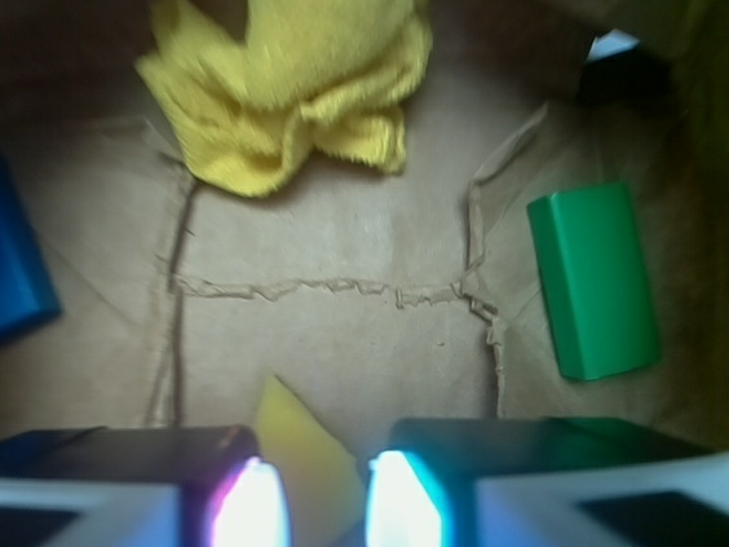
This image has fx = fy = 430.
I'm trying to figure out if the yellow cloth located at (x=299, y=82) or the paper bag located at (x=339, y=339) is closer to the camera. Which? the yellow cloth
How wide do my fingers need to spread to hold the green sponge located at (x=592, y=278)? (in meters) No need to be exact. 0.03 m
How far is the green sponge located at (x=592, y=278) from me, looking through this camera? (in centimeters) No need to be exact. 13 cm
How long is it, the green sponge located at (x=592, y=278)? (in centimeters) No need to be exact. 6 cm
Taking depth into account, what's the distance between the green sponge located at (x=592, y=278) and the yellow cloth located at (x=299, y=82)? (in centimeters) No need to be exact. 11 cm
